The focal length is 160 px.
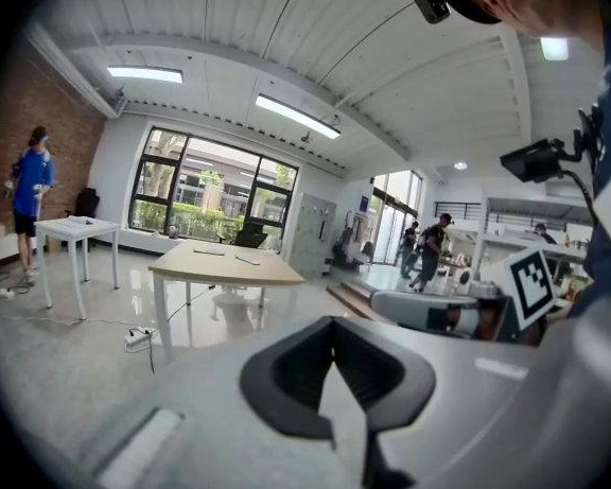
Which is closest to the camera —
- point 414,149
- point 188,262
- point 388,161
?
point 188,262

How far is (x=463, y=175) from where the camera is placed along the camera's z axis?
386.1cm

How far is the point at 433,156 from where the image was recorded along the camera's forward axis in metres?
1.763

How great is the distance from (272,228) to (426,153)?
352.1 cm

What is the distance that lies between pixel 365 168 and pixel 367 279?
2603 millimetres

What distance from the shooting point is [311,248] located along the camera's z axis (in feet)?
11.359

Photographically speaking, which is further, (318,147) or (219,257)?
(318,147)

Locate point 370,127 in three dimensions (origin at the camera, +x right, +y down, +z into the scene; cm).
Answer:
(86.7, -162.4, 175.4)

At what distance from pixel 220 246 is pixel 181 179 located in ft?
8.236

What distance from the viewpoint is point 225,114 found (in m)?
2.274

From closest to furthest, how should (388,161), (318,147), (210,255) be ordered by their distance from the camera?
1. (210,255)
2. (388,161)
3. (318,147)

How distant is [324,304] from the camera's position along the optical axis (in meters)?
2.341

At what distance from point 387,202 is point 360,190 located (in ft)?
4.652

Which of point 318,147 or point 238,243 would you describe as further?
point 318,147

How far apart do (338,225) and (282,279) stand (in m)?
3.325

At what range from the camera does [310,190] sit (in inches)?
144.47

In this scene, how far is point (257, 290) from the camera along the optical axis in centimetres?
246.6

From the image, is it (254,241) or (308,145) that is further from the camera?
(308,145)

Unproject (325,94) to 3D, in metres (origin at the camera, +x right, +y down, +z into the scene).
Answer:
(0.181, -1.770, 1.422)

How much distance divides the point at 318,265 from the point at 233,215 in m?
2.248

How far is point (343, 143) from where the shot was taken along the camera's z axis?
8.630 feet

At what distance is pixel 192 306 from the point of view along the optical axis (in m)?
1.599

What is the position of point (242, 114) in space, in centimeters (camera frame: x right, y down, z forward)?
(-118.6, -228.1, 224.9)
